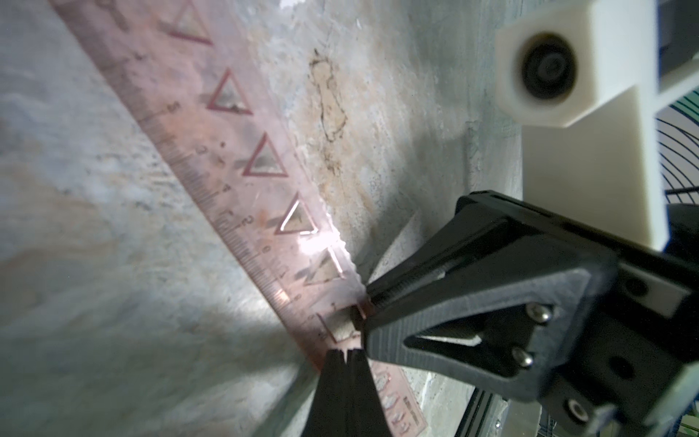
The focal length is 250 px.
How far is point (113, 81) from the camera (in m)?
0.051
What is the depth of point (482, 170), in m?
0.215
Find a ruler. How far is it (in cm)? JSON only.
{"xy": [168, 53], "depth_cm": 5.8}
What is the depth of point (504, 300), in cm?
9.1
